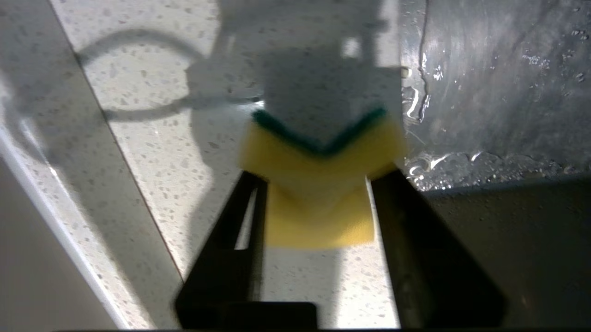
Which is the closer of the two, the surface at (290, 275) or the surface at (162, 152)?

the surface at (162, 152)

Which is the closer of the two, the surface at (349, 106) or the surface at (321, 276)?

the surface at (349, 106)

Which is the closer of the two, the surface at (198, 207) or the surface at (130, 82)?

the surface at (130, 82)

